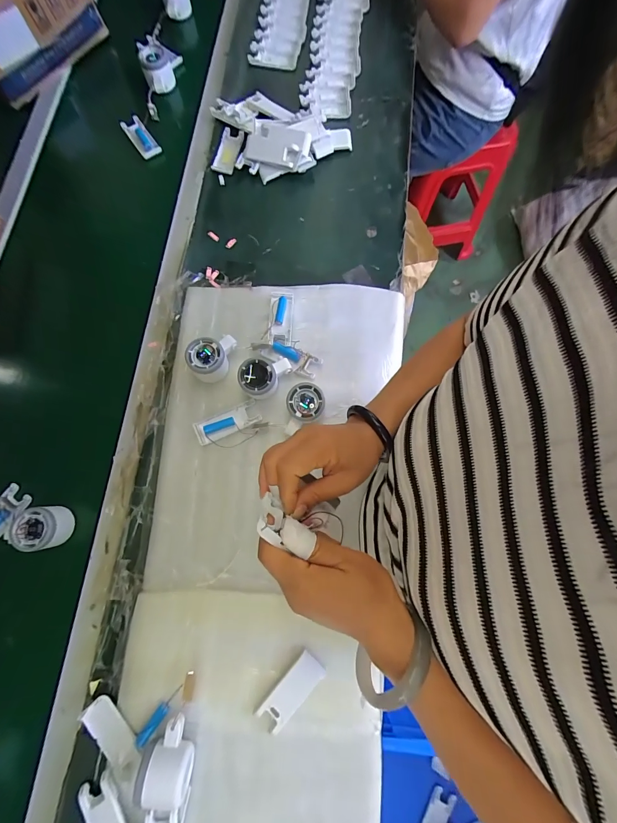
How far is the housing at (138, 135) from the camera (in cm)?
68.9
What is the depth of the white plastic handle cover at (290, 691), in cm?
44.9
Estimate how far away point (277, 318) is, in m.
0.56
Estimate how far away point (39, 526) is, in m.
0.47
